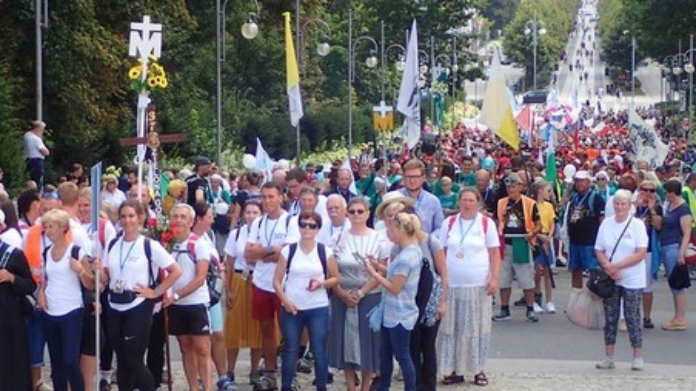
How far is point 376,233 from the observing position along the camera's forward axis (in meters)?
14.7

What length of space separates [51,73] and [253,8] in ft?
40.5

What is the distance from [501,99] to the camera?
31940 millimetres

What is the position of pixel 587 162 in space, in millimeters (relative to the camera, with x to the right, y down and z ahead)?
(5137, -713, 39580)

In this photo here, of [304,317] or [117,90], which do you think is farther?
[117,90]

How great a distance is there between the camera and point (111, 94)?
4087 cm

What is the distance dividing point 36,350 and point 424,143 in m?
43.5

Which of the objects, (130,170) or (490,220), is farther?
(130,170)

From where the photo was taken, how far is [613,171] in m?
36.2

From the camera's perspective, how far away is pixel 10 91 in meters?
33.0

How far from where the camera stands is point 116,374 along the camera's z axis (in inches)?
599

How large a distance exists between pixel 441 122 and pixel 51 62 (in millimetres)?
41541

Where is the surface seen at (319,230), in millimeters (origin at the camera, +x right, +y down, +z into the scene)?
(-234, 284, 15052)

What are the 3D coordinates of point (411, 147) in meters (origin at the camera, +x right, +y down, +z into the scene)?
(1.39, -1.06, 40.08)

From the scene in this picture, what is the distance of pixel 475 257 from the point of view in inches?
618

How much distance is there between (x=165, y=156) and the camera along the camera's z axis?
46494 mm

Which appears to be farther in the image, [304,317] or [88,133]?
[88,133]

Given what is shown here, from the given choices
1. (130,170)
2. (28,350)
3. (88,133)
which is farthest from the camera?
(88,133)

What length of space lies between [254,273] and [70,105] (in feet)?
78.1

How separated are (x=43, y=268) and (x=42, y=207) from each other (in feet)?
6.25

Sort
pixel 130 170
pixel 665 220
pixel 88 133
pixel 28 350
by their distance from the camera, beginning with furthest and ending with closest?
pixel 88 133
pixel 130 170
pixel 665 220
pixel 28 350

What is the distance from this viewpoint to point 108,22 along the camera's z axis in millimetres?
40455

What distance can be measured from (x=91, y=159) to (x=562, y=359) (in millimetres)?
25736
